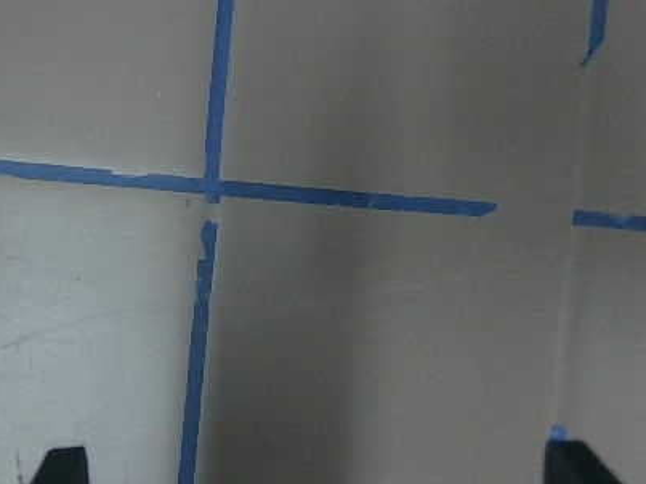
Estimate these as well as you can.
Q1. From the camera, how far is the point at <24, 194>?
A1. 17.7in

Q2. Need depth of the point at <80, 425> from the camera.
A2. 18.4in

Q3. What distance separates the point at <417, 143> from the camera?
A3. 19.1in

Q4. What's the length of the vector from the point at <348, 398> to the point at <417, 143>?
A4. 6.7in

Q5. I need to know if the point at <500, 319> is closer than 10in to the camera. (yes/no)
A5. No

